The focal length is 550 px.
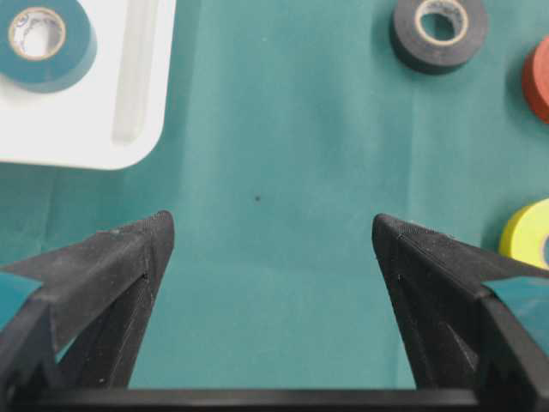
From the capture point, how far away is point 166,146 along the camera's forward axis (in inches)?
14.88

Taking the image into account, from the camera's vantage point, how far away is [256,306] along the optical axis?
365 millimetres

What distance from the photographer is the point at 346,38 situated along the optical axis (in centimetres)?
39.5

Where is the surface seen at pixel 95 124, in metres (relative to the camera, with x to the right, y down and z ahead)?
(-0.118, -0.054, 0.377)

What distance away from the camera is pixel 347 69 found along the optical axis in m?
0.39

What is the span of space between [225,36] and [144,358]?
230 mm

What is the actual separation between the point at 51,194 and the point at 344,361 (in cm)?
22.7

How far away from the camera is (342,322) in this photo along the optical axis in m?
0.37

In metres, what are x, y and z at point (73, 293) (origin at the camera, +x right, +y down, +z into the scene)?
(-0.035, 0.017, 0.100)

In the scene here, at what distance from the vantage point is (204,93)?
385 millimetres

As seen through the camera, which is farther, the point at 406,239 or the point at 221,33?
the point at 221,33

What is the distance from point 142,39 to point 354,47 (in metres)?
0.15

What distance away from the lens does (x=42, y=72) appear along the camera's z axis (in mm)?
361

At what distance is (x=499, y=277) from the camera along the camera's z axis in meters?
0.10

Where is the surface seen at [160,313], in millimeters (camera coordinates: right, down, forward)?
(-70, 74, 362)

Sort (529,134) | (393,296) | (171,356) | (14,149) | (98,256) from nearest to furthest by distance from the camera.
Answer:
(98,256)
(393,296)
(14,149)
(171,356)
(529,134)

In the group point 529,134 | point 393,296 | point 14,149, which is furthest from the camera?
point 529,134

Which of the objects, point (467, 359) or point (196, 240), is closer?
point (467, 359)

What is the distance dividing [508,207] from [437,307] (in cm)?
29.8

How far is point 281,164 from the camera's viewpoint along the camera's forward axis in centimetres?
38.0

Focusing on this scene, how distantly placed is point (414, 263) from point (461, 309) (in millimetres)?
25

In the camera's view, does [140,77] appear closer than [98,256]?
No

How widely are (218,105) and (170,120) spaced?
0.116ft
